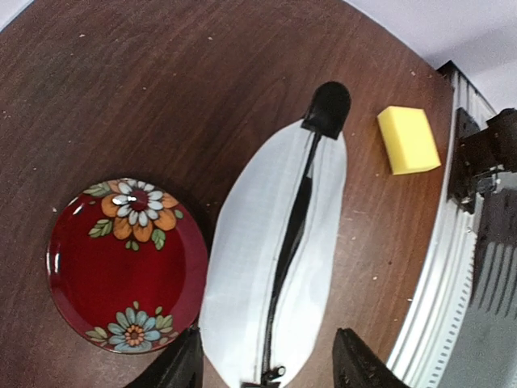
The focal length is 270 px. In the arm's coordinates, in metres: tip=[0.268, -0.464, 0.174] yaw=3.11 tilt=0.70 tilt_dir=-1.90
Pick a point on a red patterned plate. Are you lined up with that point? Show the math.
Red patterned plate: pixel (121, 271)
Going straight down, the gripper lands at: (239, 311)
Error right in the picture ≈ -0.100 m
Error up in the picture ≈ 0.019 m
Picture right, in the arm's axes = (cos(yaw), sin(yaw)) = (cos(3.11), sin(3.11)) = (-1.000, 0.032)
Picture up, in the arm's axes = (-sin(yaw), cos(yaw)) = (-0.032, -1.000)
Move = error right × picture right + error up × picture up = -0.100 × (-1.000, 0.032) + 0.019 × (-0.032, -1.000) = (0.099, -0.022) m
Goal = tip + move = (0.268, -0.464) + (0.099, -0.022) = (0.367, -0.486) m
Distance to move = √(0.099² + (-0.022)²) = 0.101 m
Lined up (within 0.02 m)? 0.101 ≥ 0.02, so no
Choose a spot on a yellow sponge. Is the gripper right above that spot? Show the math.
Yellow sponge: pixel (409, 139)
Going straight down, the gripper lands at: (239, 311)
Error right in the picture ≈ 0.216 m
Error up in the picture ≈ 0.181 m
Picture right, in the arm's axes = (cos(yaw), sin(yaw)) = (cos(3.11), sin(3.11)) = (-1.000, 0.032)
Picture up, in the arm's axes = (-sin(yaw), cos(yaw)) = (-0.032, -1.000)
Move = error right × picture right + error up × picture up = 0.216 × (-1.000, 0.032) + 0.181 × (-0.032, -1.000) = (-0.222, -0.174) m
Goal = tip + move = (0.268, -0.464) + (-0.222, -0.174) = (0.046, -0.638) m
Distance to move = √((-0.222)² + (-0.174)²) = 0.282 m
Lined up (within 0.02 m)? 0.282 ≥ 0.02, so no
